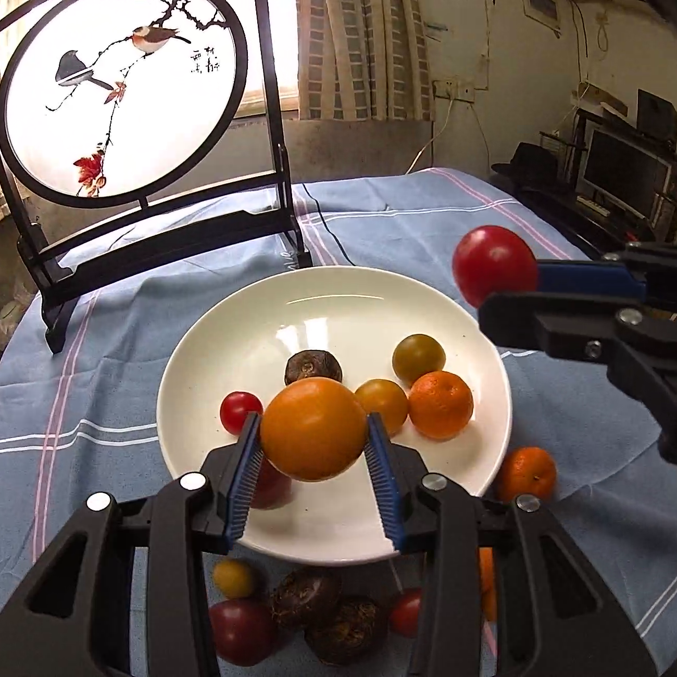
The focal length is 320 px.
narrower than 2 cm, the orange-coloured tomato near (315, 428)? No.
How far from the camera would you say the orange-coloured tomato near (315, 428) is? Around 99 mm.
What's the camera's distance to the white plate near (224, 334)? Looks like 272 mm.
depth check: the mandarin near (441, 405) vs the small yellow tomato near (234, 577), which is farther My answer is the mandarin.
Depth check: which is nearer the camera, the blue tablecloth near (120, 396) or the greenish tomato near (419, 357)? The greenish tomato sits closer.
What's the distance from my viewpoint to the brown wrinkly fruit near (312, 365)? Roughly 229 mm from the viewpoint.
